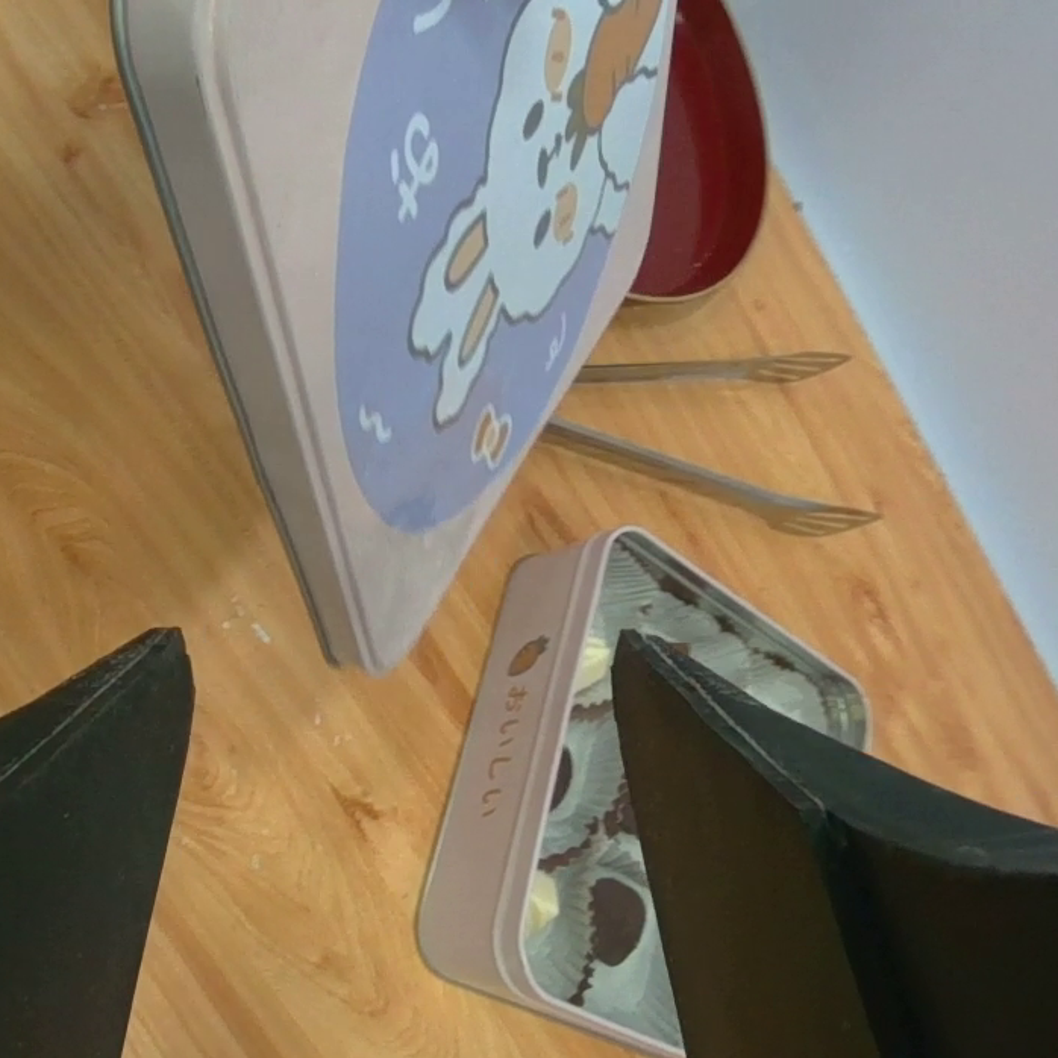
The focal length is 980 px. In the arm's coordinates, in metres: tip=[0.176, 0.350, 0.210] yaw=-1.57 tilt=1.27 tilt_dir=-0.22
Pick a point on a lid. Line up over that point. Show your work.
Lid: pixel (403, 146)
Spot straight below the gripper: (51, 763)
Offset right in the image: about -0.010 m (measured parallel to the ground, though from here the point appears right of the landing spot)
Offset up in the image: about 0.080 m
Image right, in the arm's axes = (cos(yaw), sin(yaw)) = (cos(-1.57), sin(-1.57)) = (0.001, -1.000)
Image up, in the arm's axes = (-sin(yaw), cos(yaw)) = (1.000, 0.001)
Move = offset right * image right + offset up * image up = -0.010 * (0.001, -1.000) + 0.080 * (1.000, 0.001) = (0.080, 0.010) m
New position = tip + move = (0.176, 0.350) + (0.080, 0.010) = (0.256, 0.360) m
Length of the move = sqrt(0.080^2 + 0.010^2) = 0.081 m
Already lined up (within 0.02 m)? 0.081 >= 0.02, so no
